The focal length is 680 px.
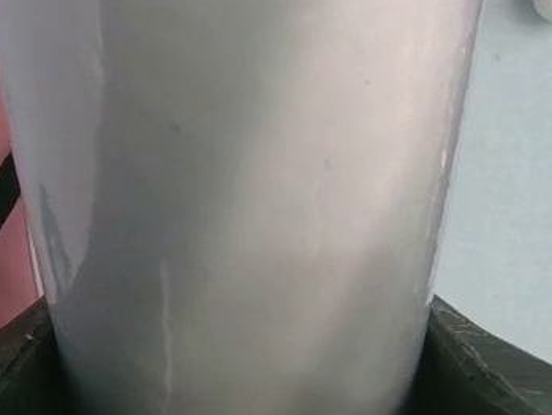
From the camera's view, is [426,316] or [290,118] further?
[426,316]

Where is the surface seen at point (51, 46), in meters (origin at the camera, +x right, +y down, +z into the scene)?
(-0.023, -0.016, 0.068)

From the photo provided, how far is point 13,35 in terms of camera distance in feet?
0.23

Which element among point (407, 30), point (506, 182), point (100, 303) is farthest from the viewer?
point (506, 182)

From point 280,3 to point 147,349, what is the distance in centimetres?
4.9

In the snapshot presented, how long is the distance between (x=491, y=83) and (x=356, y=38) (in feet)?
0.96

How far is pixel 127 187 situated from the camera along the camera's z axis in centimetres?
7.4

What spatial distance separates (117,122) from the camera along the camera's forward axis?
0.07 metres

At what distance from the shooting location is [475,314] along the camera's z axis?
33.3 cm

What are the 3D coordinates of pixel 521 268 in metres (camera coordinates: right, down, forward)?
(0.118, 0.029, 0.331)

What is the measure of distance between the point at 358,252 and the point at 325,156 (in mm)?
15

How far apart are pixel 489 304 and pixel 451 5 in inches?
11.20

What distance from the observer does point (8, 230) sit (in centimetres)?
34.3

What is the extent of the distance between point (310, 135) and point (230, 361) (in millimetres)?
33

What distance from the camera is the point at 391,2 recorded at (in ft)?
0.21

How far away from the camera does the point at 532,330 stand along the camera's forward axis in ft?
1.08

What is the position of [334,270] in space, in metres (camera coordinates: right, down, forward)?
(0.007, 0.007, 0.081)

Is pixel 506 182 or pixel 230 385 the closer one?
pixel 230 385

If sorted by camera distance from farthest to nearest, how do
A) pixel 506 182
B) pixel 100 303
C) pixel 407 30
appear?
1. pixel 506 182
2. pixel 100 303
3. pixel 407 30

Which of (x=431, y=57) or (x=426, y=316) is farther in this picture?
(x=426, y=316)

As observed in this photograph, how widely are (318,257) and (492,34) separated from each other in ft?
0.96

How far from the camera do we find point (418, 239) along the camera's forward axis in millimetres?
87

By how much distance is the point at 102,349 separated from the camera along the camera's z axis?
0.09 meters
